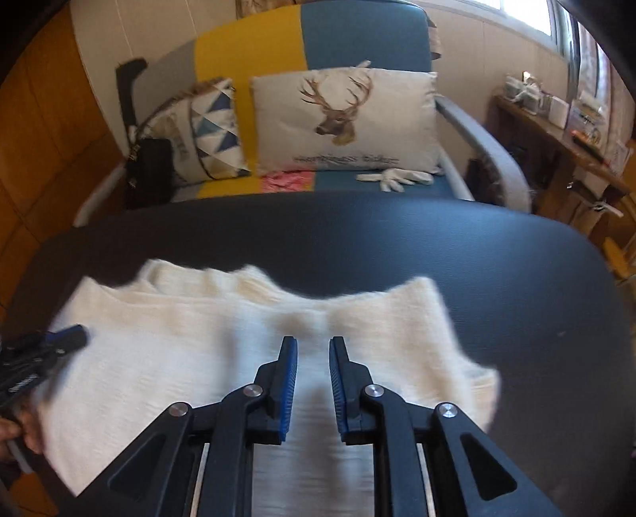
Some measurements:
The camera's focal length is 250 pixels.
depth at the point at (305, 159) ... 58.7cm
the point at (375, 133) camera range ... 50.5cm
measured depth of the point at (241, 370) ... 13.6cm
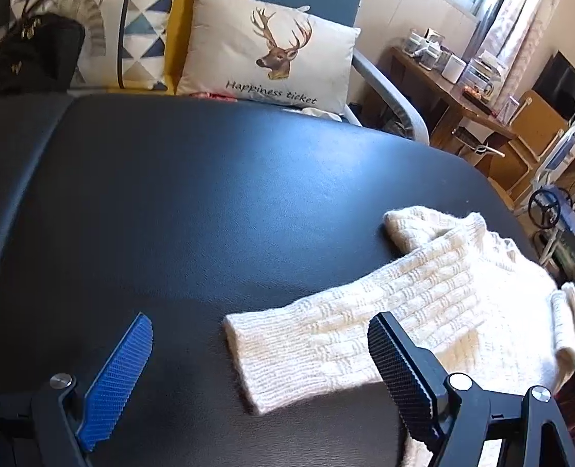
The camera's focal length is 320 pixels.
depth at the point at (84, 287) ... 21.4cm
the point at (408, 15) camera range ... 110.0cm
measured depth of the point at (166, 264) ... 25.3cm
